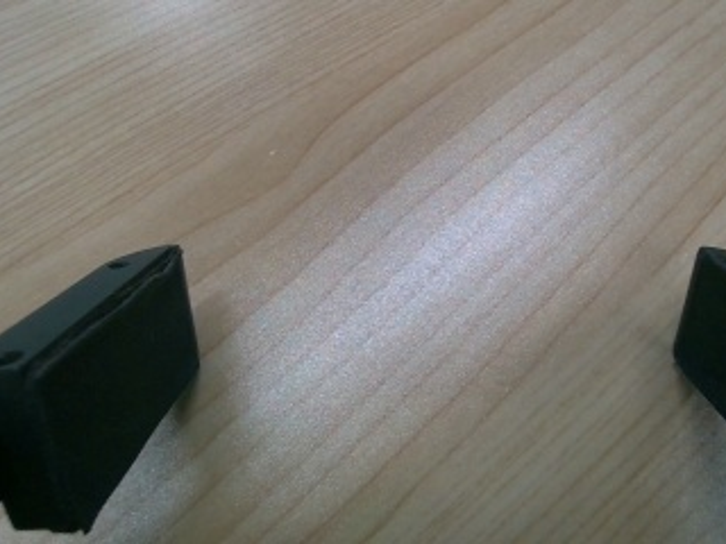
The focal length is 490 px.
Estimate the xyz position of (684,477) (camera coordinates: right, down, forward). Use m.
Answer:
(0.057, 0.037, 0.083)

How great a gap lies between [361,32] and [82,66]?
7.1 cm

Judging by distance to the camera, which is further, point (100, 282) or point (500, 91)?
point (500, 91)

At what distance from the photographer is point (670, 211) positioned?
103 millimetres

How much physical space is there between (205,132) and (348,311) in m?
0.06

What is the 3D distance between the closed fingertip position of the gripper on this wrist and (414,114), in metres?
0.04

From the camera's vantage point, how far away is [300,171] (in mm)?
112

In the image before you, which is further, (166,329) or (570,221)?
(570,221)

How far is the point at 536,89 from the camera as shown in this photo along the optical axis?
0.12 meters

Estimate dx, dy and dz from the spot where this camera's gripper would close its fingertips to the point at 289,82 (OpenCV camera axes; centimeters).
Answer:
(-3.8, -5.3, 1.2)

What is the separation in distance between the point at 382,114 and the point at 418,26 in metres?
0.03

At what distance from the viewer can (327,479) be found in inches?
3.44

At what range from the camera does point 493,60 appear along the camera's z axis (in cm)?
12.2

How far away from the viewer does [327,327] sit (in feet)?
0.32

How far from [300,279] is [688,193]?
3.47 inches

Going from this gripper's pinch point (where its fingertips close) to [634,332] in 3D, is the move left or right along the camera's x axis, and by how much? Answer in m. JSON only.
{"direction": "right", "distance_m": 0.034}

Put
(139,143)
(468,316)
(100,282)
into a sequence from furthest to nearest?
(139,143) > (468,316) > (100,282)

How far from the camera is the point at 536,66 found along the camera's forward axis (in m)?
0.12

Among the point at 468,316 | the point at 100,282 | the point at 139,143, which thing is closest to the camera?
the point at 100,282

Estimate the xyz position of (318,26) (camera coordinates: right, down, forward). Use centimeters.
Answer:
(-1.1, -6.5, 13.0)

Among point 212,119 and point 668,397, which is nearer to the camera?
point 668,397

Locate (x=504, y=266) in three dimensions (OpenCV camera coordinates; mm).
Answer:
(30, -1, 101)

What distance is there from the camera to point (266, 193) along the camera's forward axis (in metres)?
0.11

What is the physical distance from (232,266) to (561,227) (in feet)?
0.23

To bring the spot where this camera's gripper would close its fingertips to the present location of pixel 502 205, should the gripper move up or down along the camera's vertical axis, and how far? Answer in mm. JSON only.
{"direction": "up", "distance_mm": 21}

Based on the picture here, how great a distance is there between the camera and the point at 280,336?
0.321ft

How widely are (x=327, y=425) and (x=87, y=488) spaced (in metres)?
0.04
